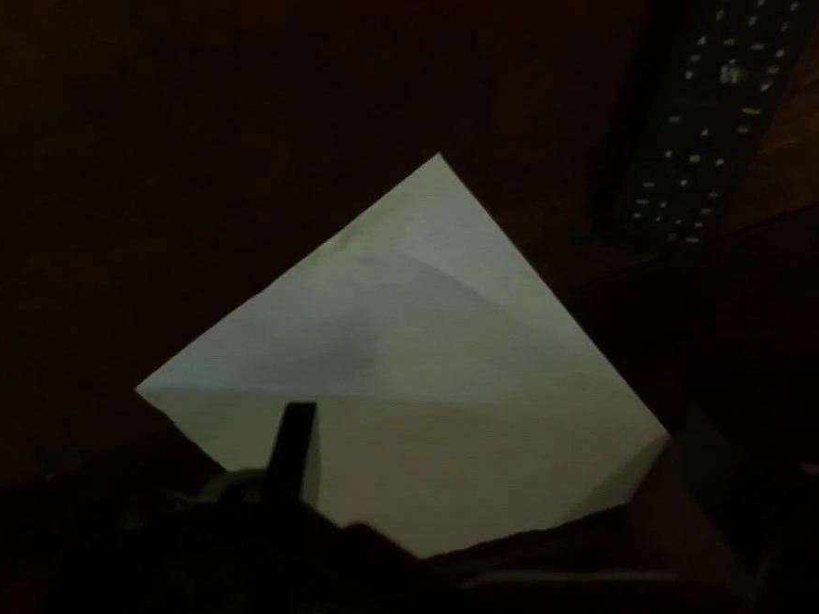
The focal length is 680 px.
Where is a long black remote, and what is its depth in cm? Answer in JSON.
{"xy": [743, 38], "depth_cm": 28.6}
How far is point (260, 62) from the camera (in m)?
0.325
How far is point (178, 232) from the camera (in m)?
0.382
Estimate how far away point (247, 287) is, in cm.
40.2
